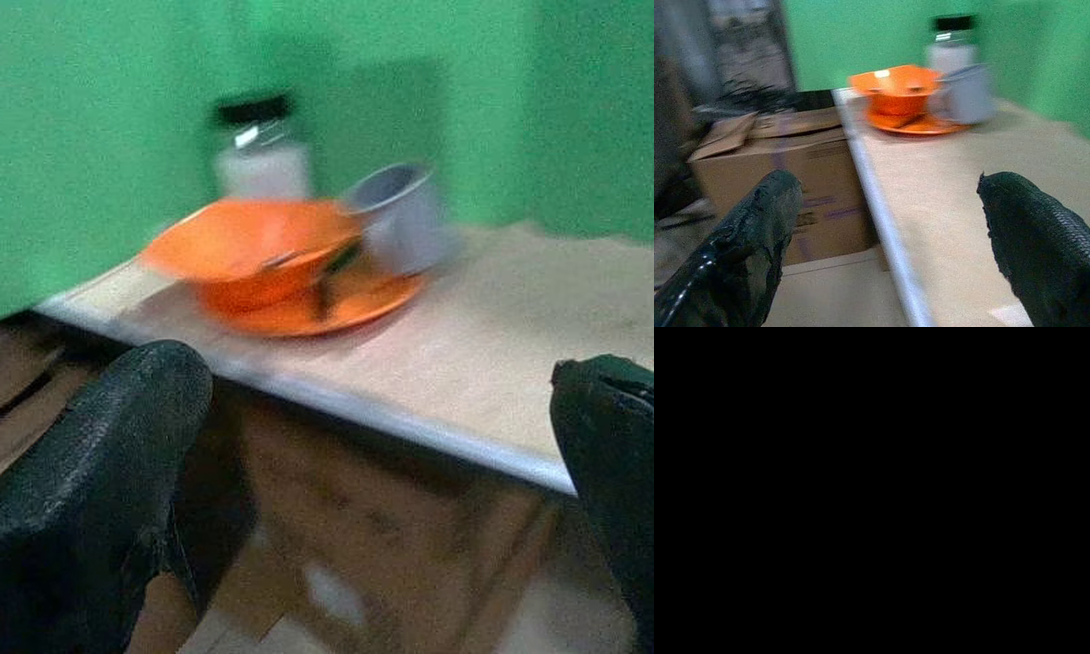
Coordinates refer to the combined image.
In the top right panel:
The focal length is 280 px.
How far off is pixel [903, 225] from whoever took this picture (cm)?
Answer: around 25.7 cm
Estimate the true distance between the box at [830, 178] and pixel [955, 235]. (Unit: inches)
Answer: around 25.8 in
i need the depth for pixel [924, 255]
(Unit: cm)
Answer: around 22.4 cm
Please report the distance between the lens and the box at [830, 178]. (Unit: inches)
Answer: around 34.0 in
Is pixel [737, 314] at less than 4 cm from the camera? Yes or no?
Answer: no
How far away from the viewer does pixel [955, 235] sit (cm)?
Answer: around 24.0 cm
